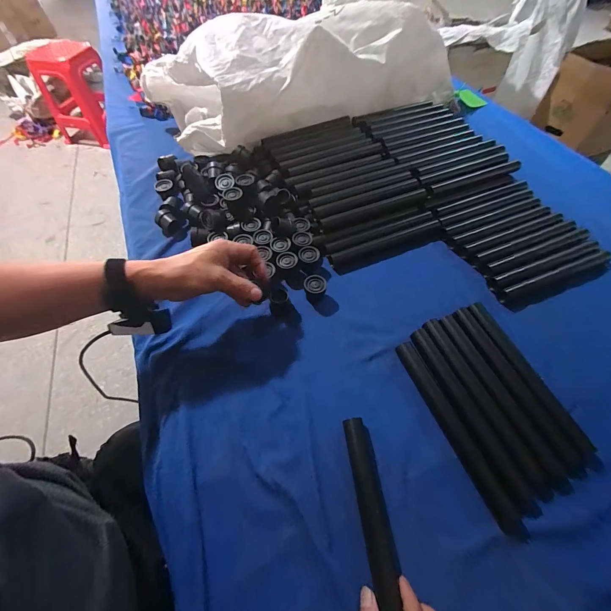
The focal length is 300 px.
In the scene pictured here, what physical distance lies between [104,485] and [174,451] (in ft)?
0.40

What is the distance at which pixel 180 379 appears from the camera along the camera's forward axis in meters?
0.42

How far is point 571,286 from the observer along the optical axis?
0.50 m

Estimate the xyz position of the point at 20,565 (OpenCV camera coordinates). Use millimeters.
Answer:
(-227, 207, 238)

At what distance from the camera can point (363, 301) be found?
494mm

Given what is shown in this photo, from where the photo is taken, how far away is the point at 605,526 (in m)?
0.33

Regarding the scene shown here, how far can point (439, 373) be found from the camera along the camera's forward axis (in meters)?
0.41

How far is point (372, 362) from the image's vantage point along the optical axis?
16.87 inches

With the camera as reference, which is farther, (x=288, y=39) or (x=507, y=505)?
(x=288, y=39)

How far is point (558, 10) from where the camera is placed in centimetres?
155.5

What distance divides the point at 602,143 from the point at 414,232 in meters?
1.70

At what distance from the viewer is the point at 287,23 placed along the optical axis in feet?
2.00

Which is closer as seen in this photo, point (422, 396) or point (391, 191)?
point (422, 396)

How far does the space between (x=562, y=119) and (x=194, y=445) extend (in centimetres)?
201.5

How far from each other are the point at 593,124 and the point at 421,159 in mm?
1434

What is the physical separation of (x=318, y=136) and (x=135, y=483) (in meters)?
0.72

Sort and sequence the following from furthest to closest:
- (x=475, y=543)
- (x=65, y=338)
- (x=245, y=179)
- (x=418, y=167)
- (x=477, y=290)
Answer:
(x=65, y=338) → (x=418, y=167) → (x=245, y=179) → (x=477, y=290) → (x=475, y=543)

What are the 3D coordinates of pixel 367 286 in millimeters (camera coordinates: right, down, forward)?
(106, -33, 512)

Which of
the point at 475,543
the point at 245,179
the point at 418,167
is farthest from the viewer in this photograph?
the point at 418,167

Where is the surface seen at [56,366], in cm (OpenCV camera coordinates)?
(-102.0, 24.9, 122.7)

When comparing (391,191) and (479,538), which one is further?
(391,191)

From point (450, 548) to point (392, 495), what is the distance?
7.1 cm

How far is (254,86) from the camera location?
58.7 centimetres
